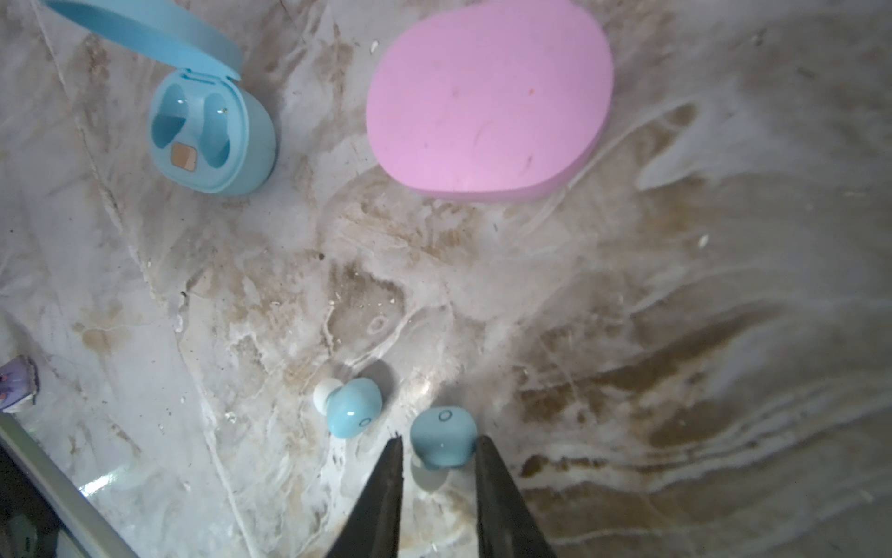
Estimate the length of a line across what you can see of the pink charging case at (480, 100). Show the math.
True span: about 5.8 cm
Opposite edges: (367, 100), (609, 100)
Apparent span = 609 - 367 = 242 px
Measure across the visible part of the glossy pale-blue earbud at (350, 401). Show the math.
True span: about 1.9 cm
Opposite edges: (326, 416), (377, 385)
Apparent span = sqrt((377 - 326)^2 + (416 - 385)^2) = 60 px
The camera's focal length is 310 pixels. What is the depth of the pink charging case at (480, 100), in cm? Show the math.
Distance from the camera = focal length * true span / apparent span = 310 * 5.8 / 242 = 7.4 cm
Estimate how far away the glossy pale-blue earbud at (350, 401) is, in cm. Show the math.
Distance from the camera = focal length * true span / apparent span = 310 * 1.9 / 60 = 9.8 cm
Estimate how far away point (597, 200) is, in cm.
8.6
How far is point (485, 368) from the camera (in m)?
0.10
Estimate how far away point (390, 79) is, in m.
0.08
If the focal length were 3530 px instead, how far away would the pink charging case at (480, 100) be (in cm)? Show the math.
Distance from the camera = focal length * true span / apparent span = 3530 * 5.8 / 242 = 84.6 cm
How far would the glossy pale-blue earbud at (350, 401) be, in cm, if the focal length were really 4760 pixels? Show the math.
Distance from the camera = focal length * true span / apparent span = 4760 * 1.9 / 60 = 150.7 cm
